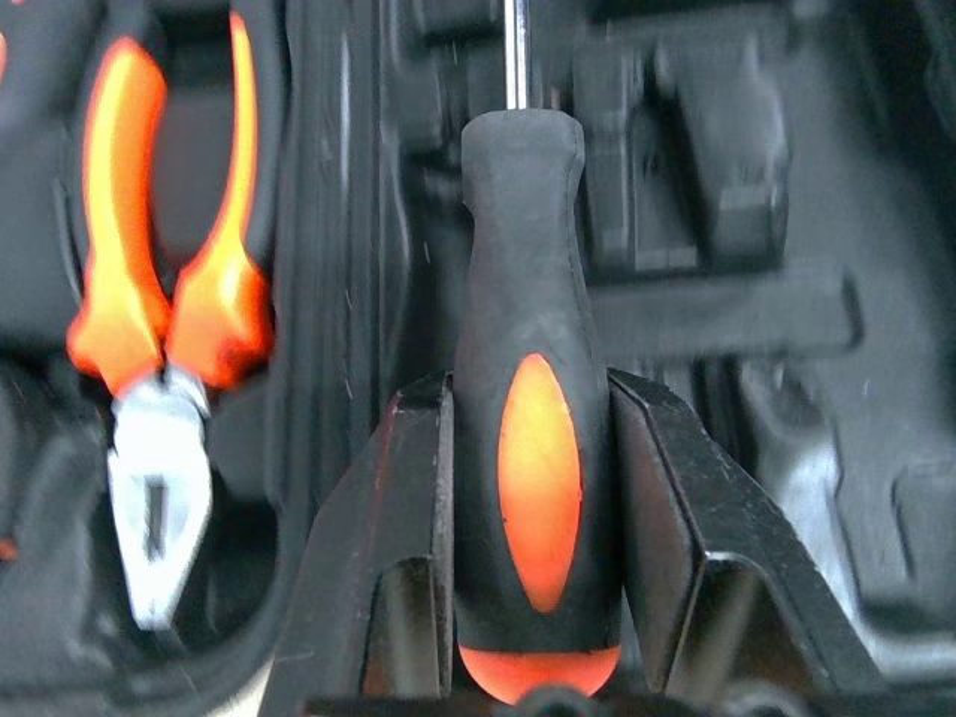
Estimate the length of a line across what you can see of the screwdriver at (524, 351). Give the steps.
True span ≈ 1.9 cm
Edge pixels: (456, 353), (596, 349)
Span in pixels = √((596 − 456)² + (353 − 349)²) = 140 px
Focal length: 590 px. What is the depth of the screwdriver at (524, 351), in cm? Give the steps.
Depth = focal length × true span / span in pixels = 590 × 1.9 / 140 = 8.0 cm
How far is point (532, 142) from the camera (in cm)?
9.0
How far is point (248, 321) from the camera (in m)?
0.12
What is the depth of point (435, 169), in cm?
12.5
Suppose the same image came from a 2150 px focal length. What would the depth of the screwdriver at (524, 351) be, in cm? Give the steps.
Depth = focal length × true span / span in pixels = 2150 × 1.9 / 140 = 29.2 cm
